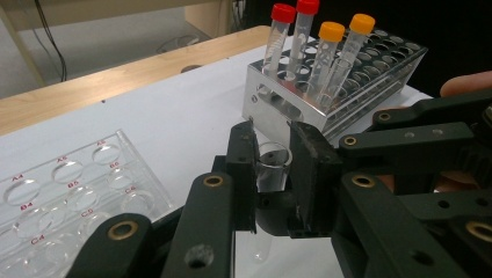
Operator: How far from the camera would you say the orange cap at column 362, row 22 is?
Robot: Roughly 23.7 cm.
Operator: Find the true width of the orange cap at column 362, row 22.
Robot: Roughly 2.0 cm.
